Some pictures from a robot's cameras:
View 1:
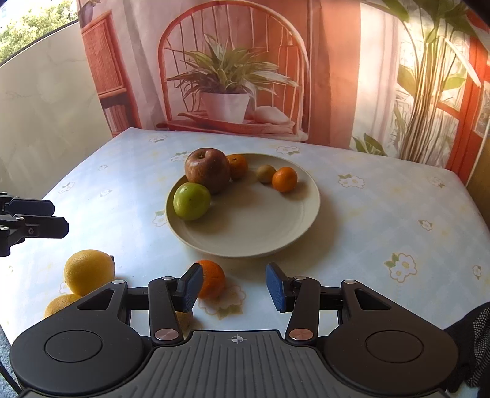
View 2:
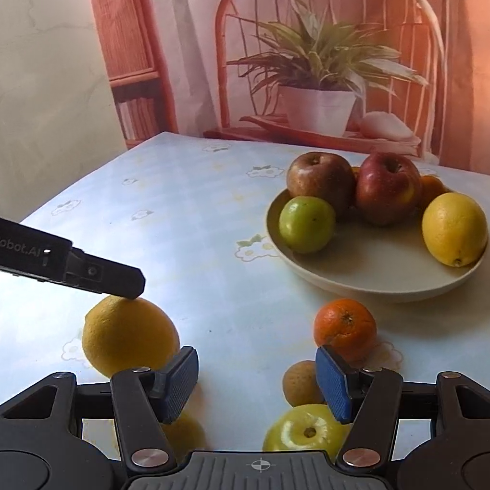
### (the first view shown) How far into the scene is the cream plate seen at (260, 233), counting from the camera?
Close to 26.6 cm.

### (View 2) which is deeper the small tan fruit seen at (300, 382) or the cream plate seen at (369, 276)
The more distant is the cream plate.

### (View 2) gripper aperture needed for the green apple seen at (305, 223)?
I'd estimate 4.6 cm.

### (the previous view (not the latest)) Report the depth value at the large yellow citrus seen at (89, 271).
Estimated at 19.6 cm.

